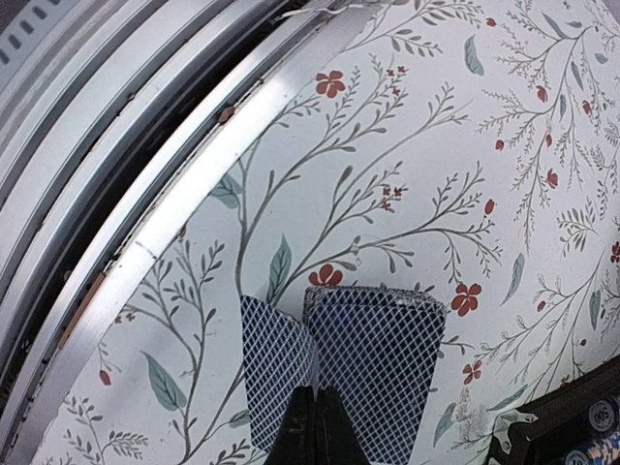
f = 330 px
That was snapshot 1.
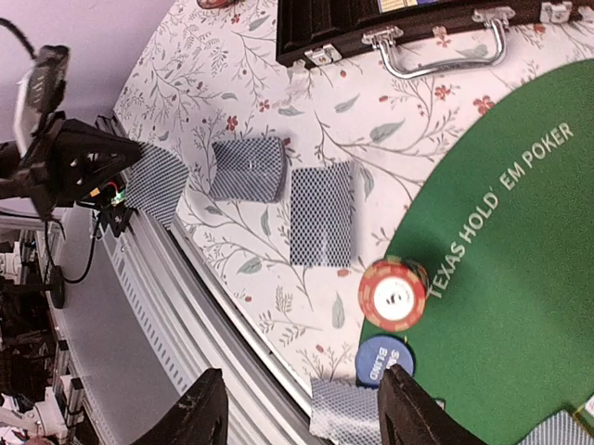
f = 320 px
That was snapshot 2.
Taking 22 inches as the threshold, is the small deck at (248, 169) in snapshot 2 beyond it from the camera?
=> no
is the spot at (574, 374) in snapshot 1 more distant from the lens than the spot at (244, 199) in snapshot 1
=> yes
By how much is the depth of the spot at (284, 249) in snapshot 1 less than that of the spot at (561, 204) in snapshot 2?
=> 0.8 inches
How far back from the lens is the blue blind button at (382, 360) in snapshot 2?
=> approximately 8.6 inches
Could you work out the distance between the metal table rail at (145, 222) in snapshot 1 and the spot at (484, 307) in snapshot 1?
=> approximately 7.0 inches
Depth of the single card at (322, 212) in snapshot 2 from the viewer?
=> approximately 10.5 inches
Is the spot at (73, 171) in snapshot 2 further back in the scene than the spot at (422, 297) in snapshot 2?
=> yes
